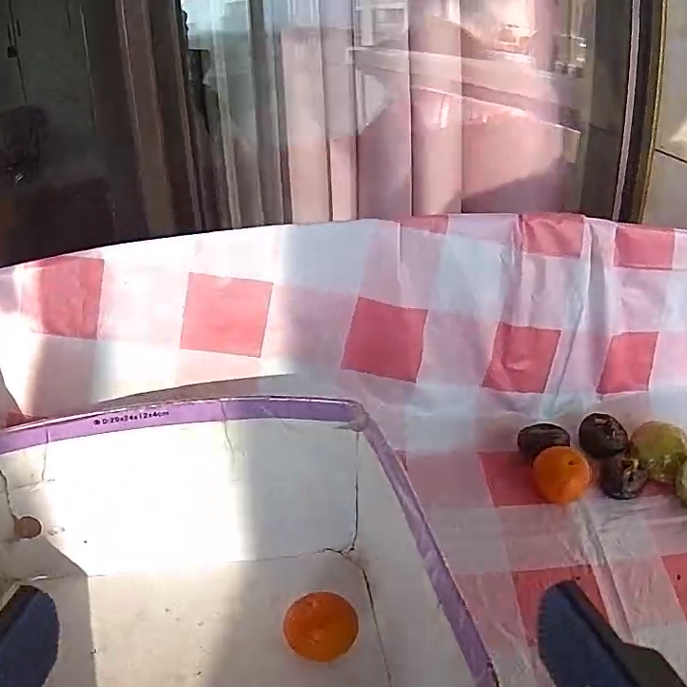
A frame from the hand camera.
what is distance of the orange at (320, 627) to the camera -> 29.5 cm.
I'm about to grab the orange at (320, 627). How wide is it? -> 3.9 cm.
